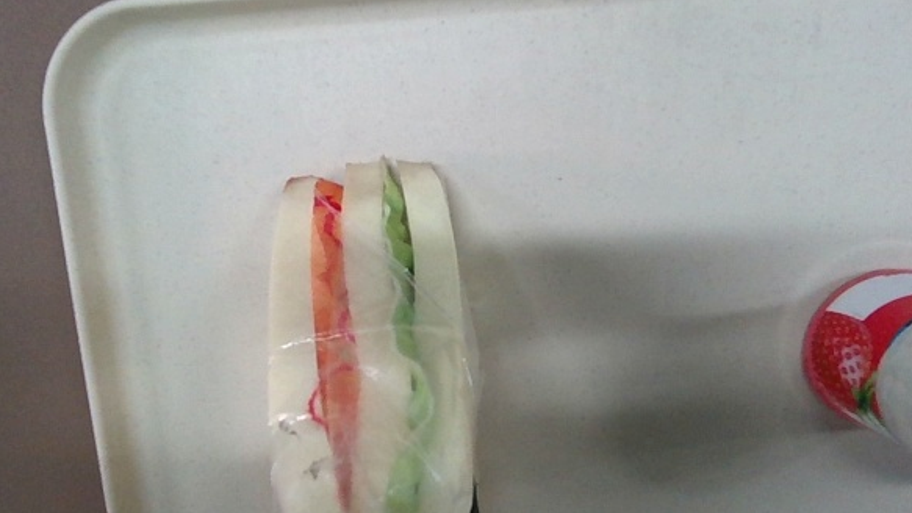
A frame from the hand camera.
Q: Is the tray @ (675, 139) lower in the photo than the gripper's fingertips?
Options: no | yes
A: no
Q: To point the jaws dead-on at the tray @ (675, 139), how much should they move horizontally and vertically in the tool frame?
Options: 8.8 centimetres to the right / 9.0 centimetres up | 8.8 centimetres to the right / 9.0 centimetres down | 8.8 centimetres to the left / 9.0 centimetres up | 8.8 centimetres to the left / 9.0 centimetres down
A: 8.8 centimetres to the right / 9.0 centimetres up
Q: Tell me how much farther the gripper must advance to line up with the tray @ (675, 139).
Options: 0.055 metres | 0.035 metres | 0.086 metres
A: 0.035 metres
